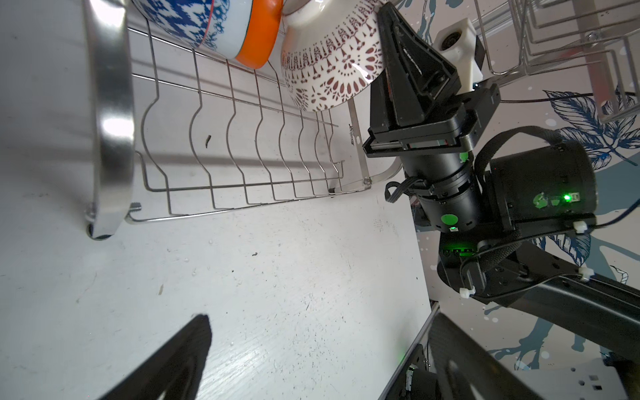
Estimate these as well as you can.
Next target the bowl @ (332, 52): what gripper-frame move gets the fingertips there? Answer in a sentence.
The arm brings its fingertips to the bowl @ (332, 52) by translating the gripper 12 millimetres to the right, 101 millimetres up and 128 millimetres forward.
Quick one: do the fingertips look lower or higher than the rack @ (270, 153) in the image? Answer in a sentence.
The fingertips are lower in the image.
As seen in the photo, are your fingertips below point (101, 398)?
No.
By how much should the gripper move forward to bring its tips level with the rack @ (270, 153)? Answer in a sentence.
Only counting the approach direction, the rack @ (270, 153) is forward of the fingertip plane by 248 millimetres.
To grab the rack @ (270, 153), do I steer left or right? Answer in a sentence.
Aligning the TCP with the rack @ (270, 153) requires a shift to the left.
